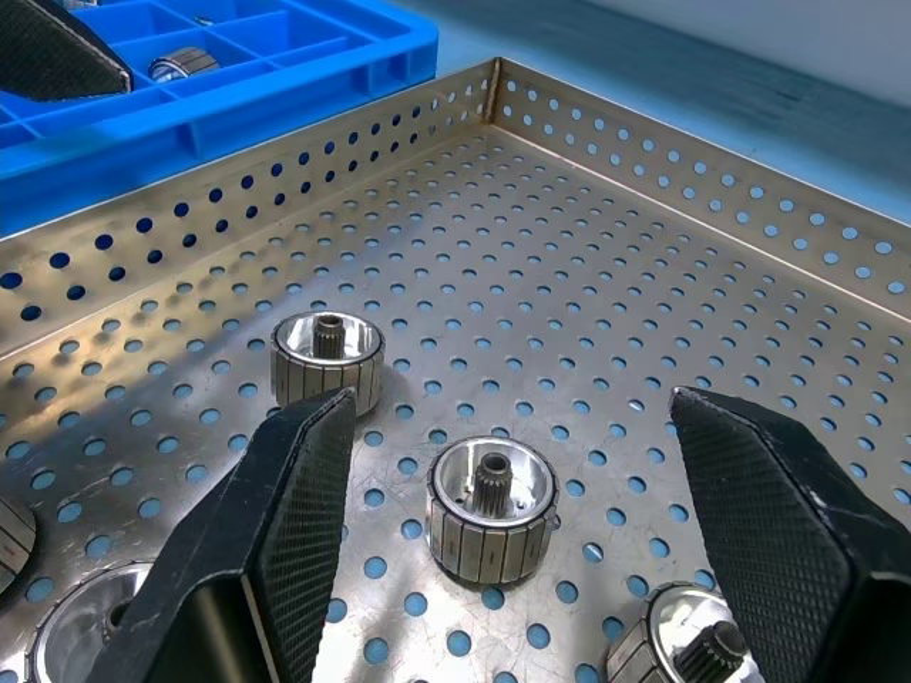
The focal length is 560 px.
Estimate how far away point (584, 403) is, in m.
0.208
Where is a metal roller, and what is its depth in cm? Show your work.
Position in the image: (491, 487)
Edge pixels: (492, 437), (492, 582)
Apparent size = 582 − 437 = 145 px
True size ≈ 4.0 cm
Distance from the camera = focal length × true size ÷ apparent size = 560 × 4.0 ÷ 145 = 15.4 cm
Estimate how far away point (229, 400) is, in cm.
19.2
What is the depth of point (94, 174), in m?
0.196
